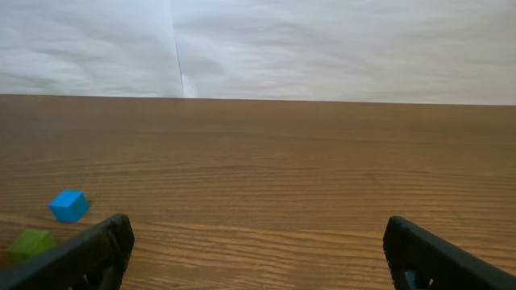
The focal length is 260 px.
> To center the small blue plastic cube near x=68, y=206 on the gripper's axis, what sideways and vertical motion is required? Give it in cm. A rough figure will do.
left by 23; down by 13
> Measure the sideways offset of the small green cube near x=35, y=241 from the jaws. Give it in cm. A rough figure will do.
left by 23
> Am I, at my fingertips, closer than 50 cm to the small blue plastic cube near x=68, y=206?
yes
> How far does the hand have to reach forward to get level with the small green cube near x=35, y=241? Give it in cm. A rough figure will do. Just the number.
11
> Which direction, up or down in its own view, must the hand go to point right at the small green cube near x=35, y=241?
down
